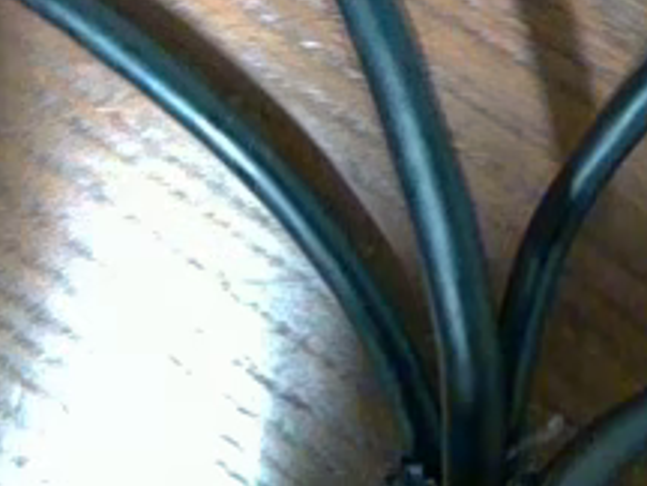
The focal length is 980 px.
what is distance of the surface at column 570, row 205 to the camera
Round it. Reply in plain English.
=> The estimated depth of the surface at column 570, row 205 from the camera is 9 cm.
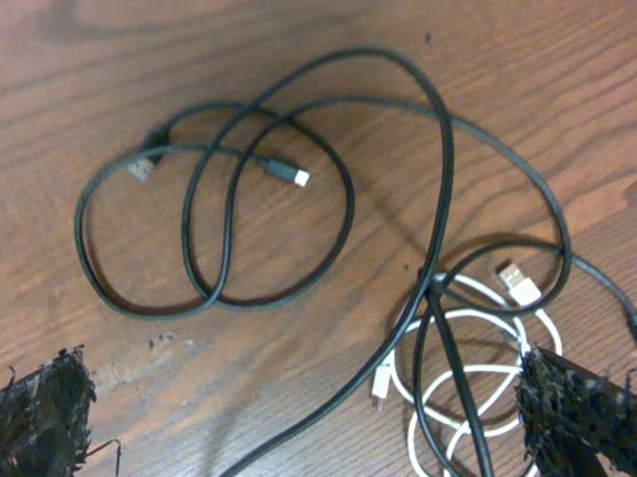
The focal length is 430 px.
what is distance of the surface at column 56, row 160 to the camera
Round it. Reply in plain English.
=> The estimated depth of the surface at column 56, row 160 from the camera is 26 cm.
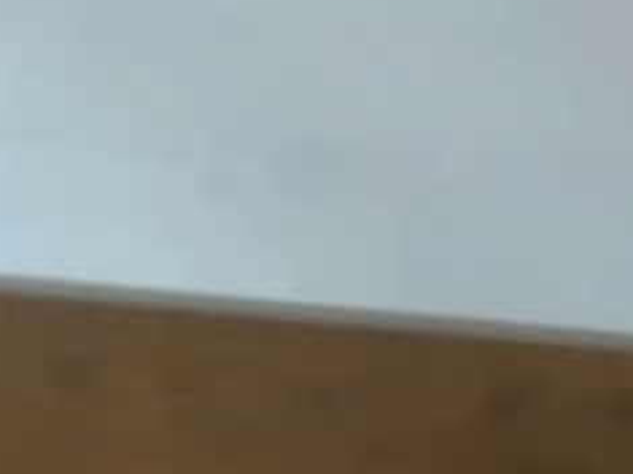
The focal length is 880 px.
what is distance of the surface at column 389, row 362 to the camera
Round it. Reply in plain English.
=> The estimated depth of the surface at column 389, row 362 from the camera is 69 cm.
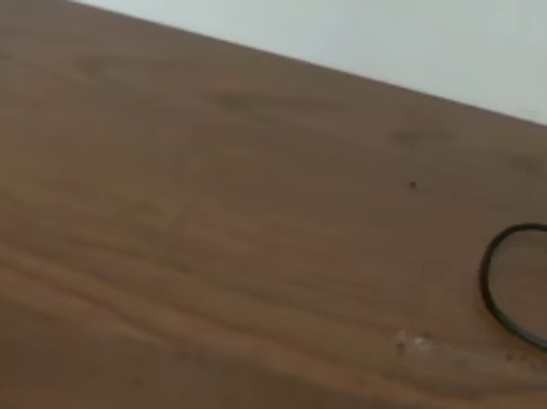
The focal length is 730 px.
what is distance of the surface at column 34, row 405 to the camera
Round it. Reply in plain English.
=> The estimated depth of the surface at column 34, row 405 from the camera is 29 cm.
